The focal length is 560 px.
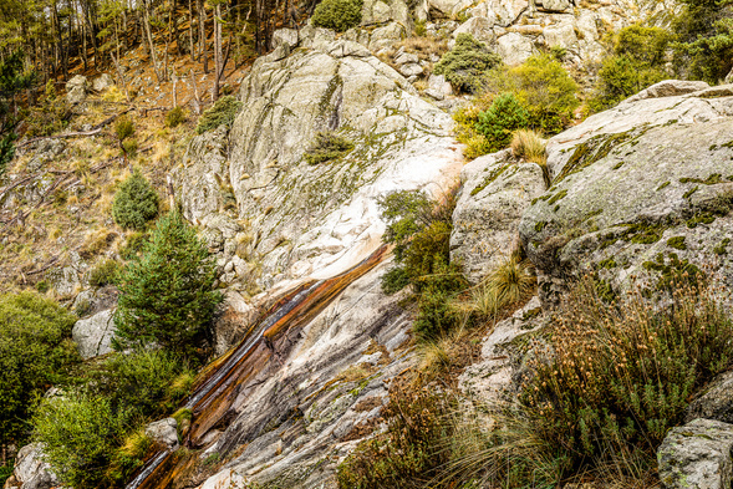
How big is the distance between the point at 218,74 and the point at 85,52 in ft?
56.8

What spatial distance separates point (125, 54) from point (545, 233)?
5088 centimetres

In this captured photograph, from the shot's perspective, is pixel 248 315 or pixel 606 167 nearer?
pixel 606 167

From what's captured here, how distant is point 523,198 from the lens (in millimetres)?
9161

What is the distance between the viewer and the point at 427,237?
1054cm

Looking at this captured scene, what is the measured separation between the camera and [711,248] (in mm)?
5209

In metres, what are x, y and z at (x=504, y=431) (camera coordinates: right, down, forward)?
(1.06, 1.42, 4.20)

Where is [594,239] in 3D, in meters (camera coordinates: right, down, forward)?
(2.61, -0.06, 6.25)

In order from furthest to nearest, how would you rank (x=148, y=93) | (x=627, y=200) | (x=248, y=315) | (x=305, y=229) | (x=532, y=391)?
(x=148, y=93) → (x=305, y=229) → (x=248, y=315) → (x=627, y=200) → (x=532, y=391)

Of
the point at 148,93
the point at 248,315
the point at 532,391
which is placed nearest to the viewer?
the point at 532,391

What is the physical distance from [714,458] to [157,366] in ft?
55.2

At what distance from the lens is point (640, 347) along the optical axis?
377cm

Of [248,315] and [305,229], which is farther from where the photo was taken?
[305,229]

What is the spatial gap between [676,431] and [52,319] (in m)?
28.1

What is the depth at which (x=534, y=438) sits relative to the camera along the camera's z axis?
4.00 meters

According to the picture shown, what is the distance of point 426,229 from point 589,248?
16.6 ft

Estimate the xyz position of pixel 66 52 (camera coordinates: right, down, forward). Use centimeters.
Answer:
(-2593, -1667, 5037)

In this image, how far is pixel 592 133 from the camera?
9.82 meters

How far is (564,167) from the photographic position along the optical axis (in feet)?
29.2

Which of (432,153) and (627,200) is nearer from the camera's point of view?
(627,200)

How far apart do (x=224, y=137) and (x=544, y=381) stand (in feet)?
109

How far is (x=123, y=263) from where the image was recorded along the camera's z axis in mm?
31950

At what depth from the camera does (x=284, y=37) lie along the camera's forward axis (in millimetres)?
37963
